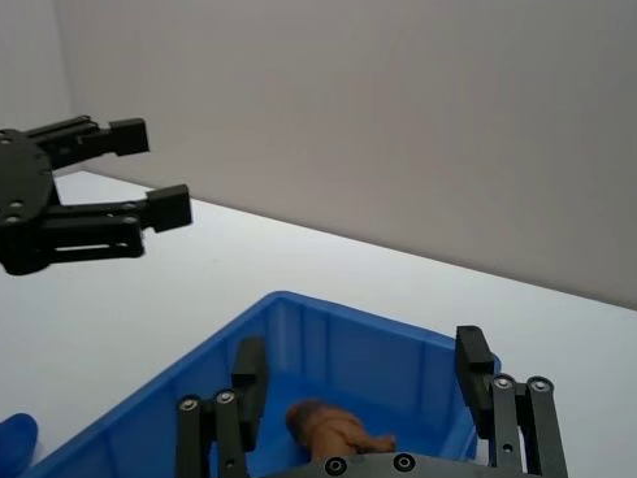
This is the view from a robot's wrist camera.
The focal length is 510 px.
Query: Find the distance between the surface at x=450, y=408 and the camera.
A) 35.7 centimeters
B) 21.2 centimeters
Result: A)
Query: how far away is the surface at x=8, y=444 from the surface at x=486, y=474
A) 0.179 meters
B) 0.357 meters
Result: B)
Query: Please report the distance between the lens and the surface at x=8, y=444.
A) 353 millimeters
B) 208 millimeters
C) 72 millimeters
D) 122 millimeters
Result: A)
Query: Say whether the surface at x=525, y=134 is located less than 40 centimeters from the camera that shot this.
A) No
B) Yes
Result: A)
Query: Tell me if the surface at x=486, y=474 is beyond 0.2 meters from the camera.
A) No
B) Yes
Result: A)
